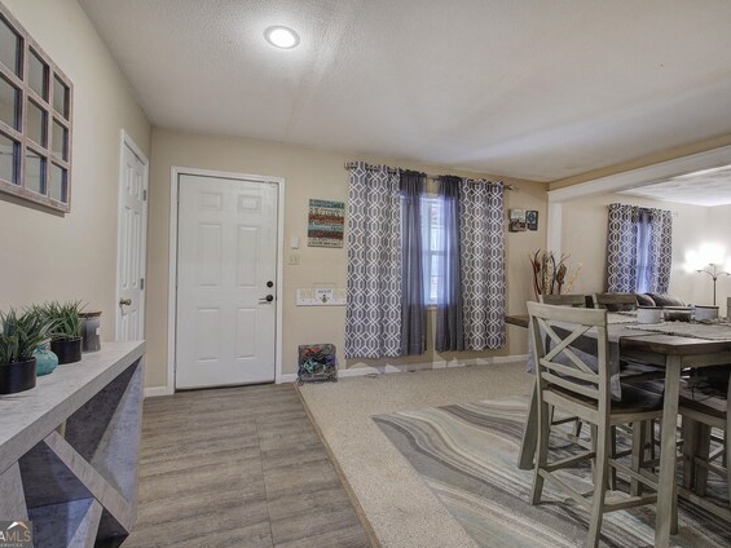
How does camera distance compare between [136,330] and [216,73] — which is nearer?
[216,73]

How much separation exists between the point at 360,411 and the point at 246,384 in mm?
1274

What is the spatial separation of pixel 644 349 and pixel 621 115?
215cm

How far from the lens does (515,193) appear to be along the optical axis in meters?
4.56

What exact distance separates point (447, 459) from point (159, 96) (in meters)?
3.26

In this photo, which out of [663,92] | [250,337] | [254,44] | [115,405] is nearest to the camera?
[115,405]

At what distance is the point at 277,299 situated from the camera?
350 centimetres

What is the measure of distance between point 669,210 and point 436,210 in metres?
4.62

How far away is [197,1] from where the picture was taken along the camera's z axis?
5.49 feet

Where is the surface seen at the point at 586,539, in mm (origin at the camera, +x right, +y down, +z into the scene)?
(959, 1153, 1501)

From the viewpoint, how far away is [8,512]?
0.61m

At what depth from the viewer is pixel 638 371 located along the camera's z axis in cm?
190

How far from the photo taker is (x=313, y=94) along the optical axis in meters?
2.53

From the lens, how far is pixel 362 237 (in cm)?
374

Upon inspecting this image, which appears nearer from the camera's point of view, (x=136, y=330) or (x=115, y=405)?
(x=115, y=405)

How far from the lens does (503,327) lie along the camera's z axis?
443 cm

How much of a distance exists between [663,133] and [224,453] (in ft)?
14.0

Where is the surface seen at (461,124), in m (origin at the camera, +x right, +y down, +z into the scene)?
(0.82, -1.28, 2.97)

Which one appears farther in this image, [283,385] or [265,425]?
[283,385]

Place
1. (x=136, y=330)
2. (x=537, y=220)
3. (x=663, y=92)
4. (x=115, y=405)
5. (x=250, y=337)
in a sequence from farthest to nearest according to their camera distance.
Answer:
(x=537, y=220)
(x=250, y=337)
(x=136, y=330)
(x=663, y=92)
(x=115, y=405)

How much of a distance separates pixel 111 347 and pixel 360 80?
6.90 feet

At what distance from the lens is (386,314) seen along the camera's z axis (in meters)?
3.83

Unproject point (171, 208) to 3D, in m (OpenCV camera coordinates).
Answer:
(-1.79, -0.60, 3.18)
